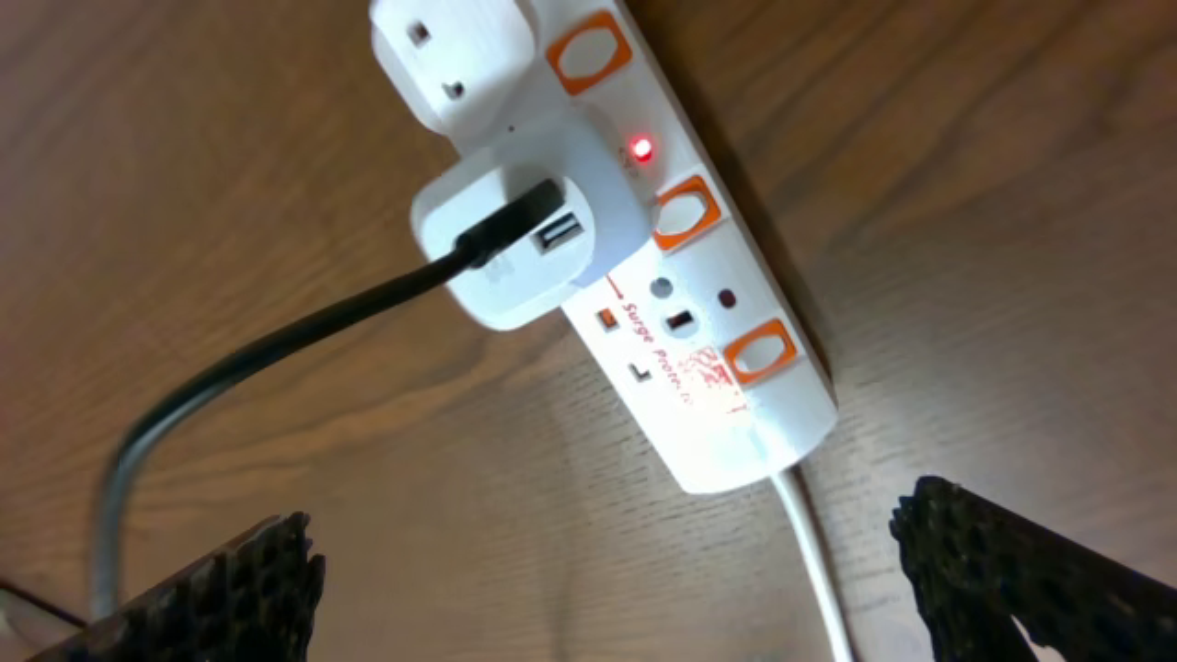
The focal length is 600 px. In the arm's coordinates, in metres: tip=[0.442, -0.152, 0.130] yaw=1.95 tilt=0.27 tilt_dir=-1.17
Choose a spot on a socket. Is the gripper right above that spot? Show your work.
Socket: pixel (707, 302)
Spot straight below the gripper: (678, 295)
Offset right in the picture: about 0.009 m
Offset up in the picture: about -0.001 m
Picture right, in the arm's axes = (cos(yaw), sin(yaw)) = (cos(1.95), sin(1.95)) = (-0.370, 0.929)
Picture up, in the arm's axes = (-sin(yaw), cos(yaw)) = (-0.929, -0.370)
Move = offset right * picture right + offset up * picture up = 0.009 * (-0.370, 0.929) + (-0.001) * (-0.929, -0.370) = (-0.002, 0.009) m
Target = tip + move = (0.442, -0.152) + (-0.002, 0.009) = (0.440, -0.143) m
Distance to move = sqrt((-0.002)^2 + 0.009^2) = 0.009 m
Lined up (within 0.02 m)? 0.009 < 0.02, so yes
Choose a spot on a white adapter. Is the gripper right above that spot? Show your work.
White adapter: pixel (523, 284)
Spot straight below the gripper: (678, 295)
Offset right in the picture: about -0.041 m
Offset up in the picture: about 0.011 m
Picture right, in the arm's axes = (cos(yaw), sin(yaw)) = (cos(1.95), sin(1.95)) = (-0.370, 0.929)
Picture up, in the arm's axes = (-sin(yaw), cos(yaw)) = (-0.929, -0.370)
Move = offset right * picture right + offset up * picture up = -0.041 * (-0.370, 0.929) + 0.011 * (-0.929, -0.370) = (0.005, -0.042) m
Target = tip + move = (0.442, -0.152) + (0.005, -0.042) = (0.447, -0.194) m
Distance to move = sqrt(0.005^2 + (-0.042)^2) = 0.042 m
Lined up (within 0.02 m)? 0.042 >= 0.02, so no
